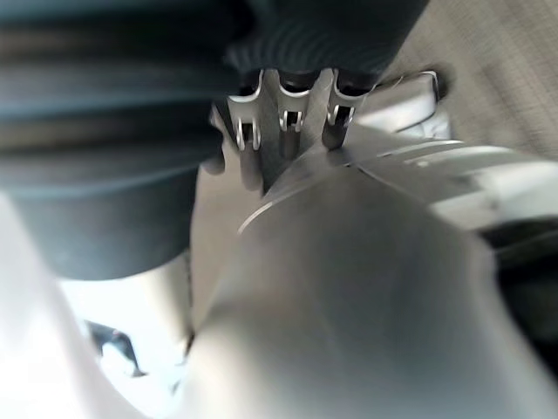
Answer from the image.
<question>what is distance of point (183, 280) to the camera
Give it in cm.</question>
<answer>6.5 cm.</answer>
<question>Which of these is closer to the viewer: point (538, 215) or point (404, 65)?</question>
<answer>Point (538, 215).</answer>
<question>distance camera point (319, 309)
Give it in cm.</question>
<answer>6.7 cm.</answer>
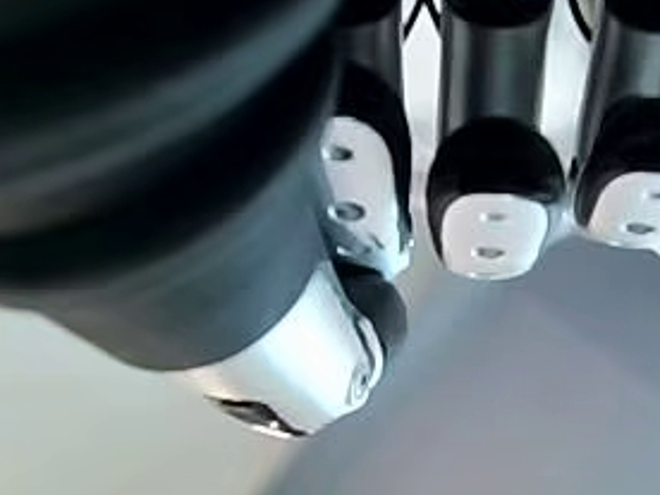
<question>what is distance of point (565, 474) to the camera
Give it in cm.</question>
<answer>154.5 cm.</answer>
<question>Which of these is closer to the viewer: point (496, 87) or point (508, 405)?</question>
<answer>Point (496, 87).</answer>
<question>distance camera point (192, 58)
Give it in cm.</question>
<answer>4.8 cm.</answer>
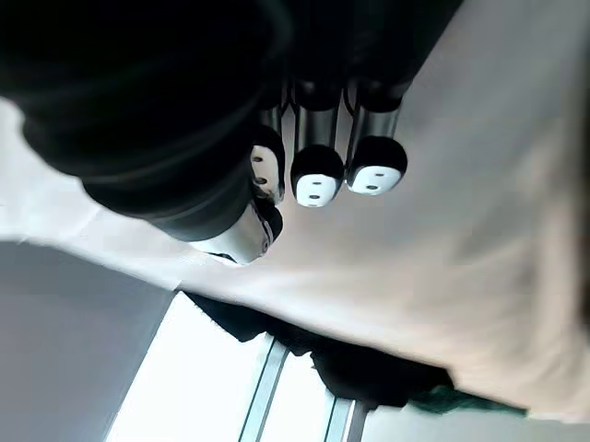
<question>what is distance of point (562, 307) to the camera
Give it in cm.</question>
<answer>20.4 cm.</answer>
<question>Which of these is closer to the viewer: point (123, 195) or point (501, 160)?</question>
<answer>Point (123, 195).</answer>
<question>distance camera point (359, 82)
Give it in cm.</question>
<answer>7.6 cm.</answer>
